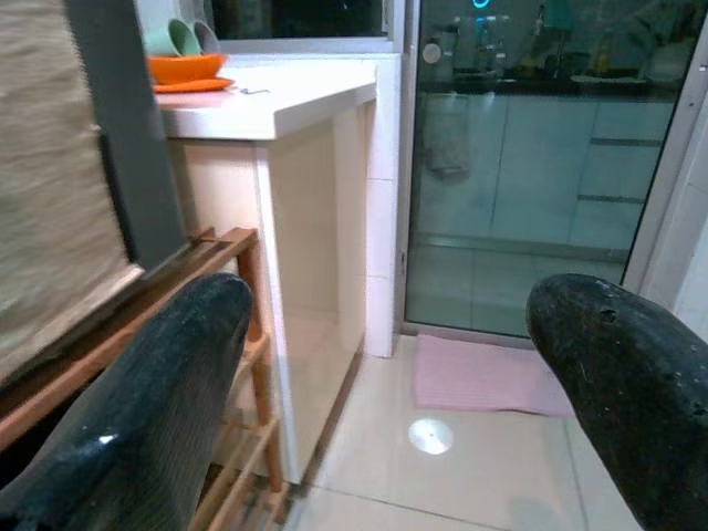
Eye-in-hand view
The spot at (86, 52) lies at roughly 0.362 metres from the camera.
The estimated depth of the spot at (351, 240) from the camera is 1.026 metres.
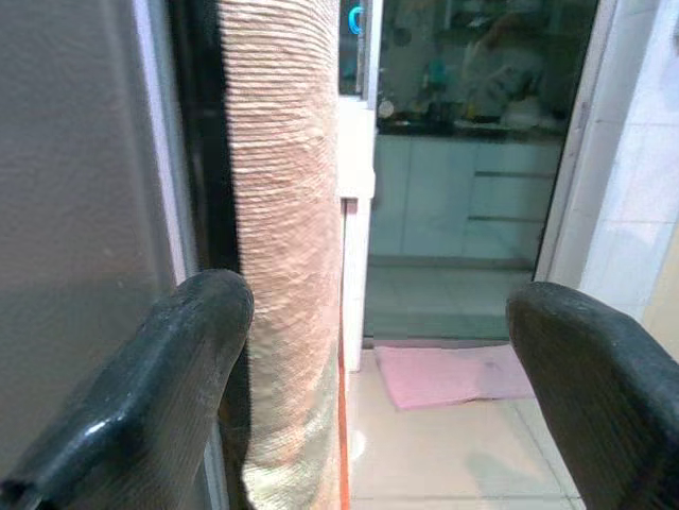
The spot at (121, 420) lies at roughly 0.057 metres from the camera.
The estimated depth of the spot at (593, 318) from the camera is 0.075 metres.
